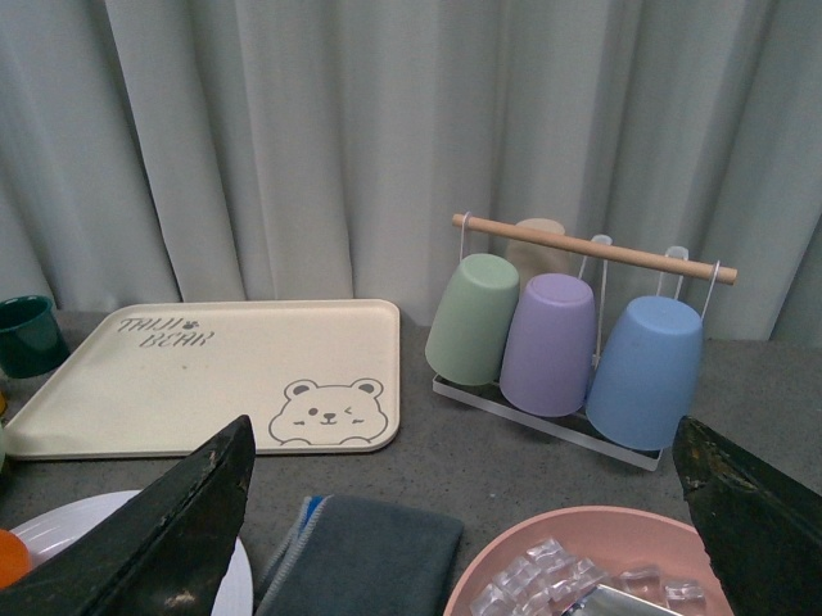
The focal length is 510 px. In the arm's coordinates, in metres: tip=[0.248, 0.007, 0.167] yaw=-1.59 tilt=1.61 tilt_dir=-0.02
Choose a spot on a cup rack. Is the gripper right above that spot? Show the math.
Cup rack: at (552, 426)
Going straight down, the gripper lands: below the picture
Offset right in the picture ≈ 0.118 m
Offset up in the picture ≈ 0.302 m
Picture right, in the arm's axes = (cos(yaw), sin(yaw)) = (cos(-1.59), sin(-1.59)) = (-0.019, -1.000)
Picture up, in the arm's axes = (-sin(yaw), cos(yaw)) = (1.000, -0.019)
Move = offset right × picture right + offset up × picture up = 0.118 × (-0.019, -1.000) + 0.302 × (1.000, -0.019) = (0.300, -0.124) m
Goal = tip + move = (0.248, 0.007) + (0.300, -0.124) = (0.548, -0.117) m
Length of the move = √(0.300² + (-0.124)²) = 0.325 m
Lined up (within 0.02 m)? 0.325 ≥ 0.02, so no
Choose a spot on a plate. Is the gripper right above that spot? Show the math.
Plate: at (39, 526)
Going straight down, the gripper lands: below the picture
Offset right in the picture ≈ -0.294 m
Offset up in the picture ≈ 0.183 m
Picture right, in the arm's axes = (cos(yaw), sin(yaw)) = (cos(-1.59), sin(-1.59)) = (-0.019, -1.000)
Picture up, in the arm's axes = (-sin(yaw), cos(yaw)) = (1.000, -0.019)
Move = offset right × picture right + offset up × picture up = -0.294 × (-0.019, -1.000) + 0.183 × (1.000, -0.019) = (0.189, 0.291) m
Goal = tip + move = (0.248, 0.007) + (0.189, 0.291) = (0.437, 0.298) m
Length of the move = √(0.189² + 0.291²) = 0.347 m
Lined up (within 0.02 m)? 0.347 ≥ 0.02, so no
